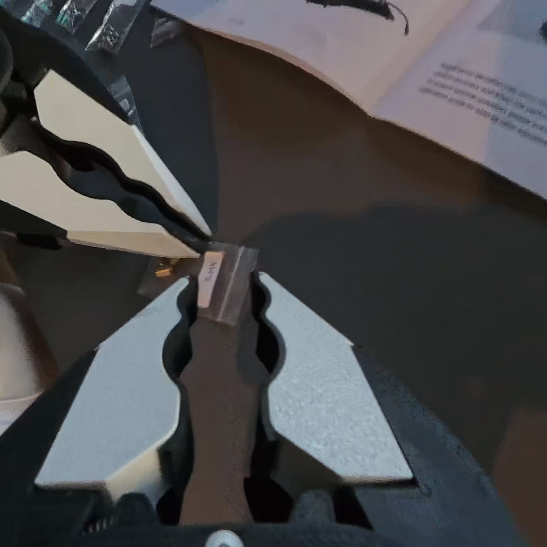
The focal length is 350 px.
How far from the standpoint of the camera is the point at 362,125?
7.32 inches

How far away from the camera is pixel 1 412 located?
0.552 feet

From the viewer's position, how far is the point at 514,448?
0.126 metres

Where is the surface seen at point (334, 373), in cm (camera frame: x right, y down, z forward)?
(1.4, 2.5, 8.7)

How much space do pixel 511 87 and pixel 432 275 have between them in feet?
0.273

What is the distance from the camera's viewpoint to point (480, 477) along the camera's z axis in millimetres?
66

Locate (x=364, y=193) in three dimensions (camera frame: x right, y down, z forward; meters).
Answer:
(0.039, -0.035, 0.174)

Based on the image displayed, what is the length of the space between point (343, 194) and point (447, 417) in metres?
0.104

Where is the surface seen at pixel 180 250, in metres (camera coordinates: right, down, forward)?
(-0.049, -0.011, 0.177)

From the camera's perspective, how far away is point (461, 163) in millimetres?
165

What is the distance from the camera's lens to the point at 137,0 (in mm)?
278

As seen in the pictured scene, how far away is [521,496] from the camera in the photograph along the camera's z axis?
0.121 meters

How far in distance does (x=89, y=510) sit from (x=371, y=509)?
47 mm

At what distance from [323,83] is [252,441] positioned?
0.602ft

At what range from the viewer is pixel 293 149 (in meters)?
0.194

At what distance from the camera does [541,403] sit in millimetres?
129
